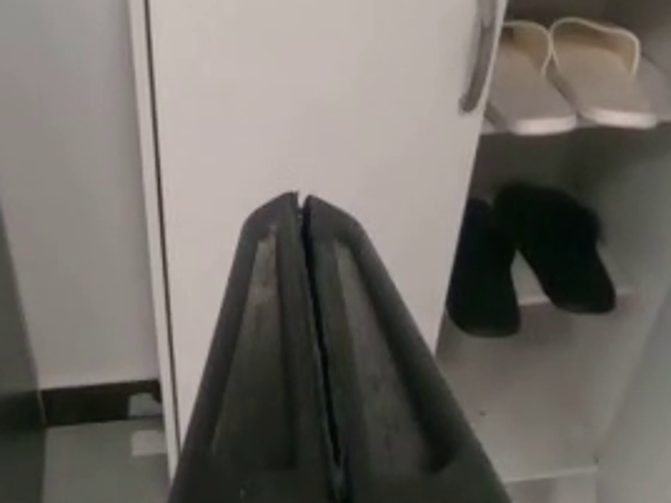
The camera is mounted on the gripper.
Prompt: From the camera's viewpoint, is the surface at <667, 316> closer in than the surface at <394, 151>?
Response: no

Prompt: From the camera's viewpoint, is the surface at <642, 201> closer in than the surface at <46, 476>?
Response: yes

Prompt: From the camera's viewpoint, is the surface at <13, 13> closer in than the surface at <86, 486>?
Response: yes

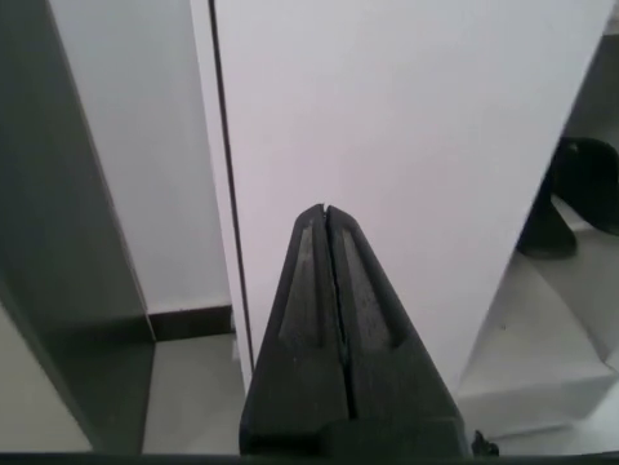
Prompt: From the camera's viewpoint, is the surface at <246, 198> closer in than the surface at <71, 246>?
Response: yes

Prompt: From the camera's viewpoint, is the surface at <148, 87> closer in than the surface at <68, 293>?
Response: no

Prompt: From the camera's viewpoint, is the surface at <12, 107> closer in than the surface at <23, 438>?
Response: yes

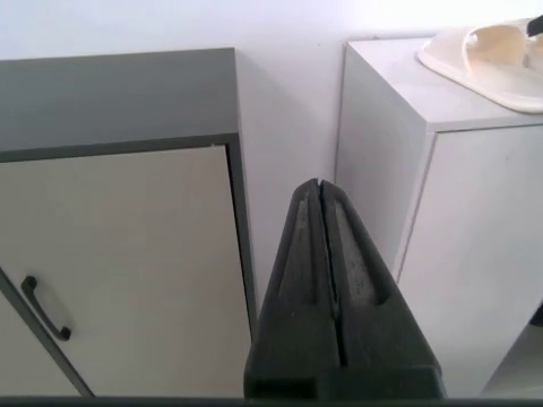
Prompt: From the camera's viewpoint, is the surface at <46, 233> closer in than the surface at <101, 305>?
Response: yes

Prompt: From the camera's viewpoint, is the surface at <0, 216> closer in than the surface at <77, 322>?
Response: yes

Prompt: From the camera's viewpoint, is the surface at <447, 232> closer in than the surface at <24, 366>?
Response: yes

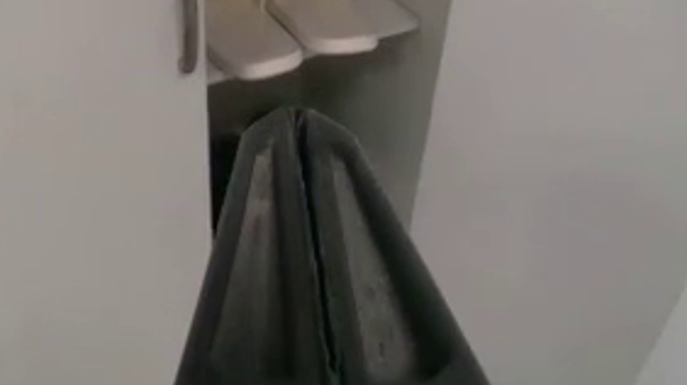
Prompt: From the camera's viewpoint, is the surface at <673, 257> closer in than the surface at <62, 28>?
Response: no

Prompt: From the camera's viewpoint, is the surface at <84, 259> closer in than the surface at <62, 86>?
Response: no

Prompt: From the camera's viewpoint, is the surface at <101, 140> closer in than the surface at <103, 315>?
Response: yes

